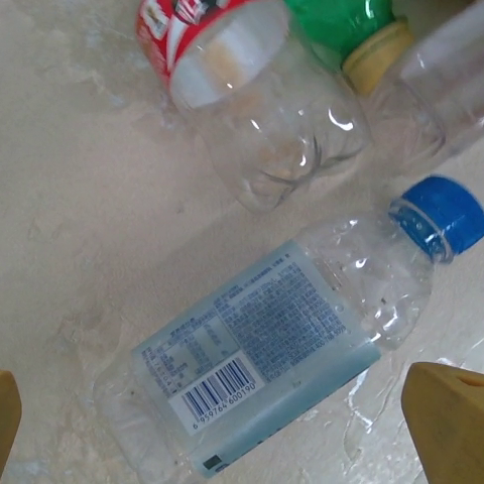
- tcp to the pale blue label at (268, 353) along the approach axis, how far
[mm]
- 36 millimetres
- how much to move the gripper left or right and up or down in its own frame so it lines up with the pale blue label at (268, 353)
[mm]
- Right: 21 millimetres / down: 23 millimetres
